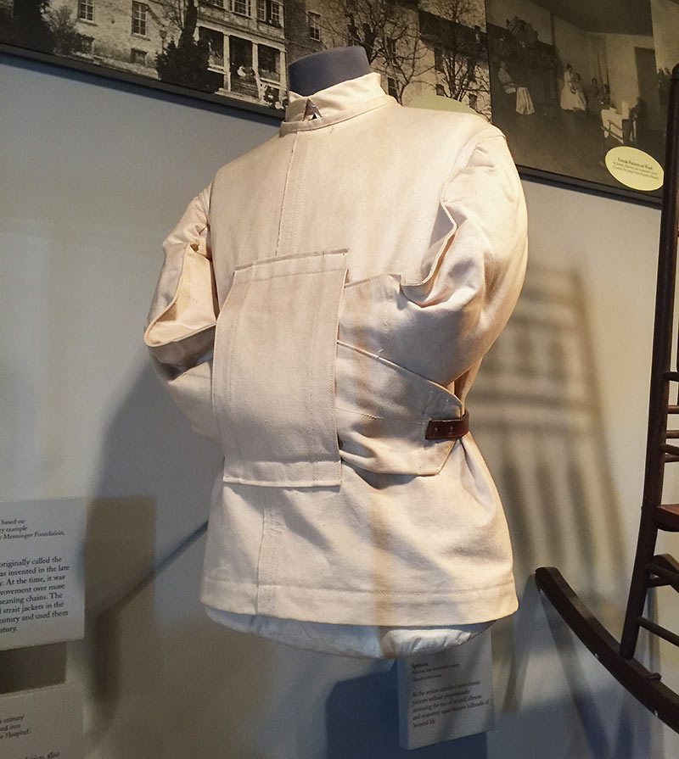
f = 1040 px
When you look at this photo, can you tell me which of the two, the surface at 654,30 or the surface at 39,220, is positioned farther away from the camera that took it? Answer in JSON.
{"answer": "surface at 654,30"}
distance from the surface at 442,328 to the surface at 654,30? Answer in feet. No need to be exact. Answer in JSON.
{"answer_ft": 5}
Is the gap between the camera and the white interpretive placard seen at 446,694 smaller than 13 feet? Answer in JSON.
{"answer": true}
